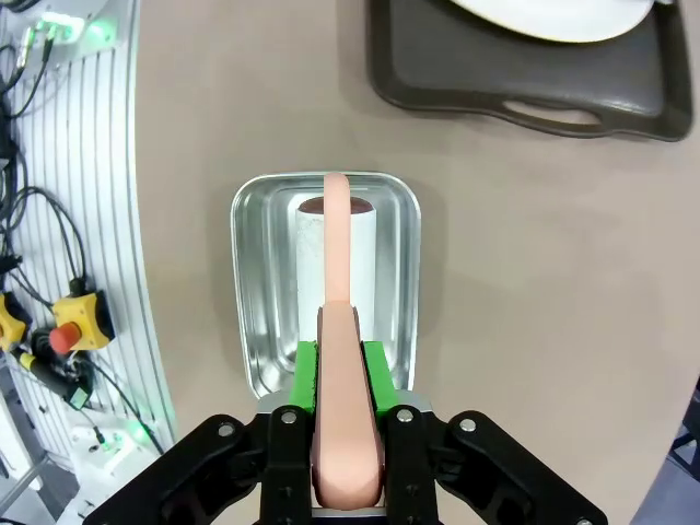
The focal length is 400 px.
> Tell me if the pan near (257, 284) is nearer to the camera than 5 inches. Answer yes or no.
No.
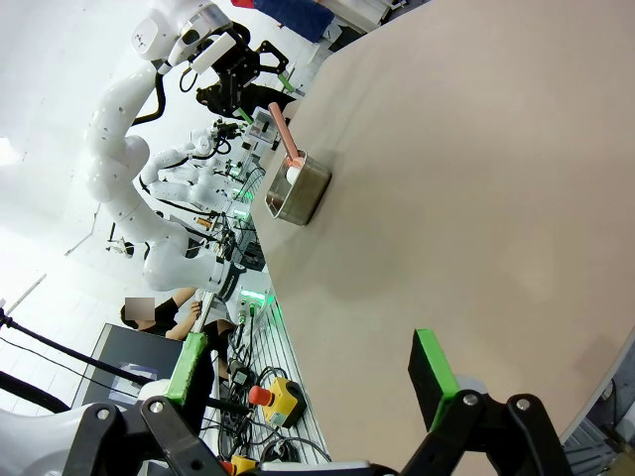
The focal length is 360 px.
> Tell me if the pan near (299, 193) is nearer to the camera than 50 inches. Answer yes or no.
Yes.
